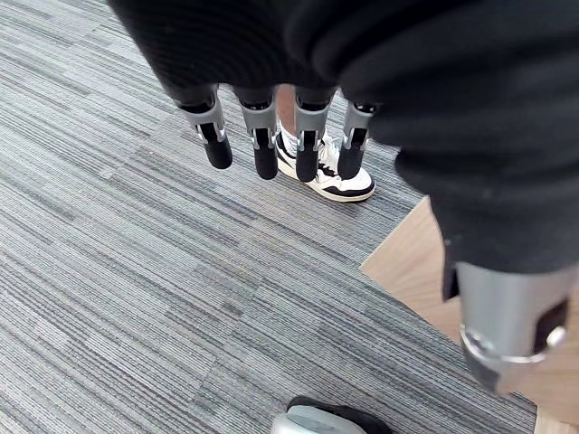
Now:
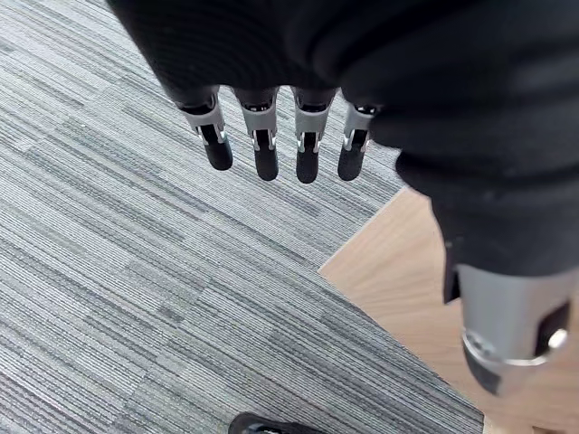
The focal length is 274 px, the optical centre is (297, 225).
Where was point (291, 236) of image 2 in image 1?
[332, 237]
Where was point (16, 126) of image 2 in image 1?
[99, 157]
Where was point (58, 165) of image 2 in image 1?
[135, 187]
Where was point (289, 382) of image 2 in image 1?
[339, 370]
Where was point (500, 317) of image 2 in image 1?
on the gripper
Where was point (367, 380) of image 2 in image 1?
[413, 369]
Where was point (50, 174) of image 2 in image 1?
[129, 196]
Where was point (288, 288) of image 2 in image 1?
[332, 285]
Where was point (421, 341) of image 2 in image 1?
hidden
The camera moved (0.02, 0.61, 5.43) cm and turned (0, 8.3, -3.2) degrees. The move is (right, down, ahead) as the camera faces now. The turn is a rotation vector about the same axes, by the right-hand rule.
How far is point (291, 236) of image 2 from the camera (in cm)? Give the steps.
Same point in image 1: (332, 237)
Lens distortion: small
With the camera's turn undone = (332, 237) rotated by (0, -8.3, 3.2) degrees = (291, 238)
Shift in y = 238 - 236 = 2 px, too small to triangulate
Depth by eye ≈ 60.9 cm
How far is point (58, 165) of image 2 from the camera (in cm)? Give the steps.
Same point in image 1: (135, 187)
Lens distortion: small
With the camera's turn undone = (135, 187) rotated by (0, -8.3, 3.2) degrees = (79, 172)
Shift in x = 79 - 58 = 21 px
Pixels from centre = 79 - 297 = -218 px
Depth = (focal length · move right - pixels from centre · move ahead) / shift = (274 · 0.02 - (-218) · 5.43) / 21 = (5.48 - (-1183.74)) / 21 = 1189.22 / 21 = 56.6 cm
